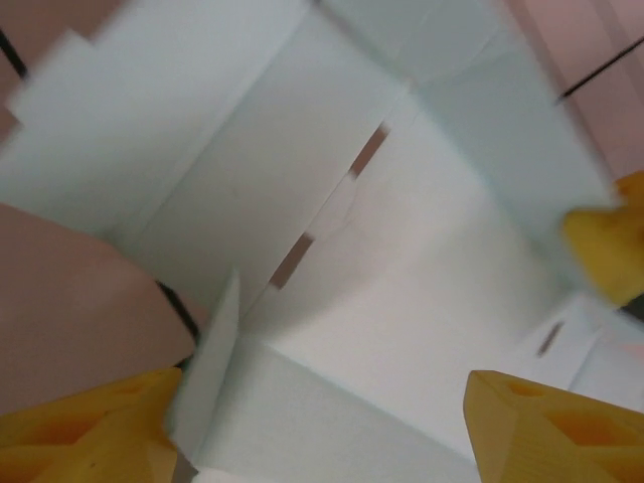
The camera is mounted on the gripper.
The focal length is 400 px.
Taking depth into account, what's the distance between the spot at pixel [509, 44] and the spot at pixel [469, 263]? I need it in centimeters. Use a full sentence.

A string stretched from the spot at pixel [509, 44] to the spot at pixel [469, 263] would measure 8.7 centimeters.

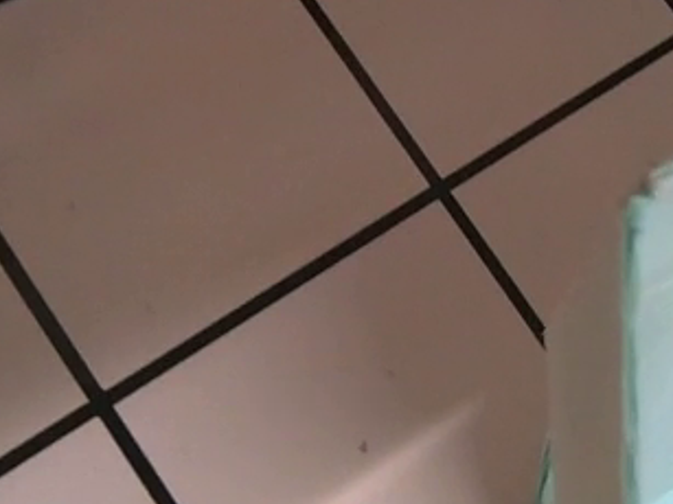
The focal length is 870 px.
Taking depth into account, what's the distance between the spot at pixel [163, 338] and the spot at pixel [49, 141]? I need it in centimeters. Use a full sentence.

A string stretched from the spot at pixel [163, 338] to the spot at pixel [49, 141] would measure 5.6 centimeters.

